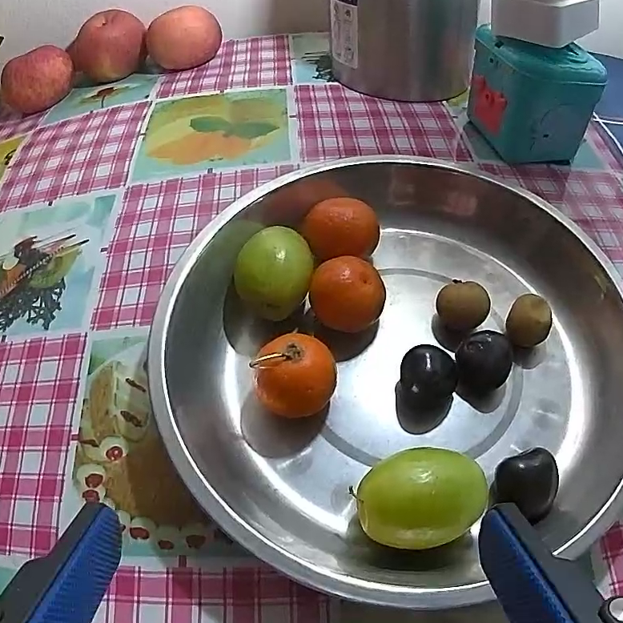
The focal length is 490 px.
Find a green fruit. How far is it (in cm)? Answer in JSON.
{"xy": [420, 498], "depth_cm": 16.6}
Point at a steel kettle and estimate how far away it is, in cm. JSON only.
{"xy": [380, 54], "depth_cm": 32.4}
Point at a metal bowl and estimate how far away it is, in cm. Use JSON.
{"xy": [274, 480], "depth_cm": 20.9}
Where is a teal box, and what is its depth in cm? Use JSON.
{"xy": [532, 97], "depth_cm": 25.3}
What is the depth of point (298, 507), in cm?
20.3
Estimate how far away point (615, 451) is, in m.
0.18
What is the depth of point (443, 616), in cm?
17.4
